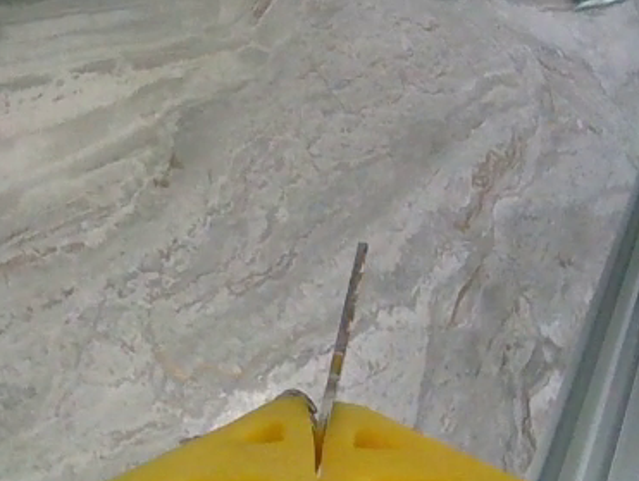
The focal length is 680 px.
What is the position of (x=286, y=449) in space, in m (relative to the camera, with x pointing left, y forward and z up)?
(0.004, 0.078, -0.023)

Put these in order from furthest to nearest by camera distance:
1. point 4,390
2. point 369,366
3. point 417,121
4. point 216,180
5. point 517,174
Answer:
1. point 517,174
2. point 417,121
3. point 369,366
4. point 216,180
5. point 4,390

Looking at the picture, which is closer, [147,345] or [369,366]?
[147,345]

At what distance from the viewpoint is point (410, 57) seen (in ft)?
0.89

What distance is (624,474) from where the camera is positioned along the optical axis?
30.4 centimetres

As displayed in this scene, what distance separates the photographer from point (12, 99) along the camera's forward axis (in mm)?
161

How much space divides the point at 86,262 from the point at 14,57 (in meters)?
0.05

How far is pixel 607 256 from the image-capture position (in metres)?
0.34

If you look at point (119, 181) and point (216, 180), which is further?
point (216, 180)

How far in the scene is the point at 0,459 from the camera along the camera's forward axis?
143mm

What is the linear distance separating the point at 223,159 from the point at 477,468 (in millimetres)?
141

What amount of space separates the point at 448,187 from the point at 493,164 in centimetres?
3.7

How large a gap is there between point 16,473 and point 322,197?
11.9 centimetres

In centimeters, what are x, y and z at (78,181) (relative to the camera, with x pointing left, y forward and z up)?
(6.0, 16.7, 1.5)

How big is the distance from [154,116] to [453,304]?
13.0 centimetres

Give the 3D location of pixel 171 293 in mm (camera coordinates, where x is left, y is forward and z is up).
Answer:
(39, 178, -14)

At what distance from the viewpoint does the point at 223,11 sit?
21.2 cm

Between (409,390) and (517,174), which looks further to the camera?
(517,174)

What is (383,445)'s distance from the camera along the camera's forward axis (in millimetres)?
81

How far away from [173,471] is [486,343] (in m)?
0.20

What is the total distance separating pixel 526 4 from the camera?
0.35 meters

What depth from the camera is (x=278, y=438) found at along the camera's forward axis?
3.26 inches

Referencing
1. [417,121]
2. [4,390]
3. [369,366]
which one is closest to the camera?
[4,390]
